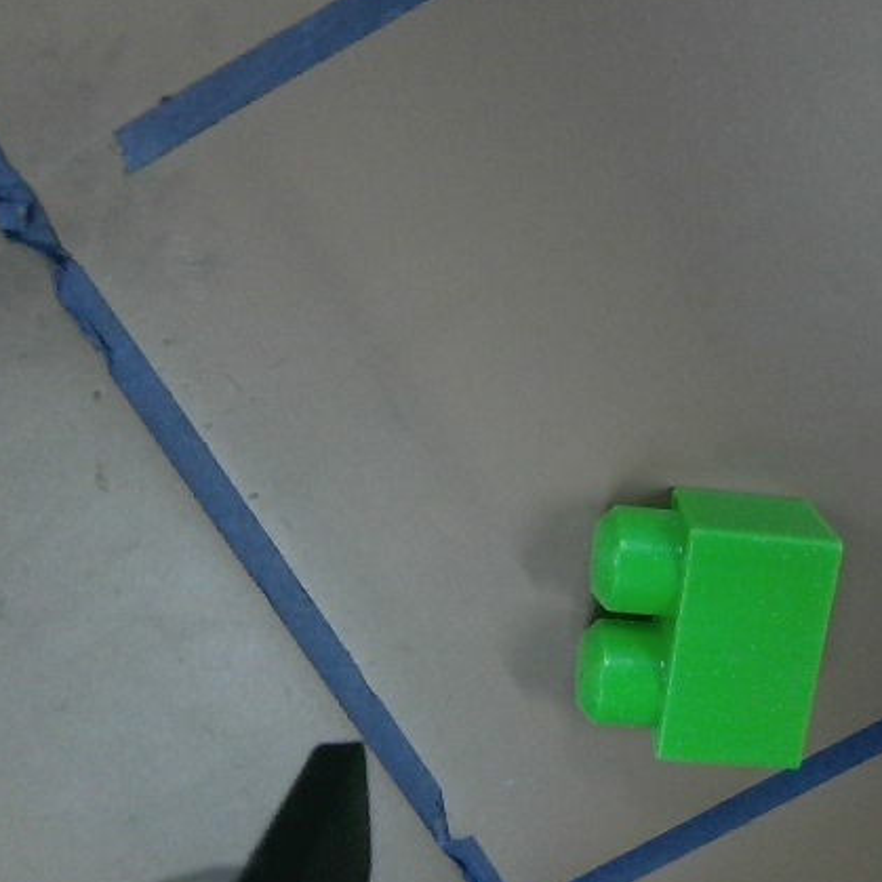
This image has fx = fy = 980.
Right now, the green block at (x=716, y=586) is 3.0 inches from the gripper tips.
